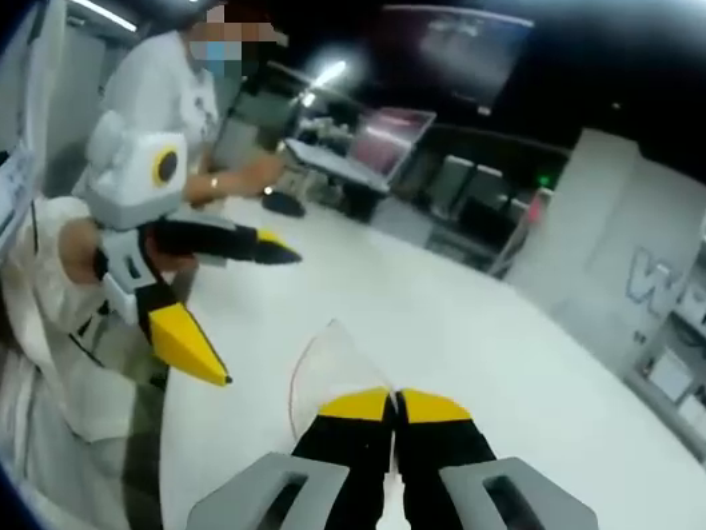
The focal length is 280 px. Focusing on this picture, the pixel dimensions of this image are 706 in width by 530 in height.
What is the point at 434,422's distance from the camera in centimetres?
7.7

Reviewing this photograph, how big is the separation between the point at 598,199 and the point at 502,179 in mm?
1475

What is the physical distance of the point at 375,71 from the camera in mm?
751

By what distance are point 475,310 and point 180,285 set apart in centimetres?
56.0

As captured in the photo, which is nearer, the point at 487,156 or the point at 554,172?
the point at 554,172

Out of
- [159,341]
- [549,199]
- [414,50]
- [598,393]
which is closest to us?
[159,341]

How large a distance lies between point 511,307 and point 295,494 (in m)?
0.889

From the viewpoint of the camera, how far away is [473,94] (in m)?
0.565

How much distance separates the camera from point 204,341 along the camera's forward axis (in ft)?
0.393

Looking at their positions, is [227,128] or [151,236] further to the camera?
[227,128]

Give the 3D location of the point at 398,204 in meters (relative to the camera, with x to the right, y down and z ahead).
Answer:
(0.436, -0.583, 2.687)

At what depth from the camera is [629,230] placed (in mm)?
1611

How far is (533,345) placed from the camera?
54.1cm

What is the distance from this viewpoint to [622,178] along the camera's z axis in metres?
1.613

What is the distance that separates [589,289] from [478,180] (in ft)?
6.931

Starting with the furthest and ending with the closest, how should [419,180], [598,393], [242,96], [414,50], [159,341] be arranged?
[419,180] → [242,96] → [414,50] → [598,393] → [159,341]

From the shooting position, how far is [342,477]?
0.050 m

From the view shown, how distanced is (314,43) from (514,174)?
3.440 m

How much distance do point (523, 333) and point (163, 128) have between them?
0.892m

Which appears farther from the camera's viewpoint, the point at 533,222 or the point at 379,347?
the point at 533,222

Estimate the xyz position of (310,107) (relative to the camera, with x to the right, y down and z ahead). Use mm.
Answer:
(-688, -2315, 3717)

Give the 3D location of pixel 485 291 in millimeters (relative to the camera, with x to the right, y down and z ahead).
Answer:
(397, 83, 790)

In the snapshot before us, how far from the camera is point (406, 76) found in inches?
26.83
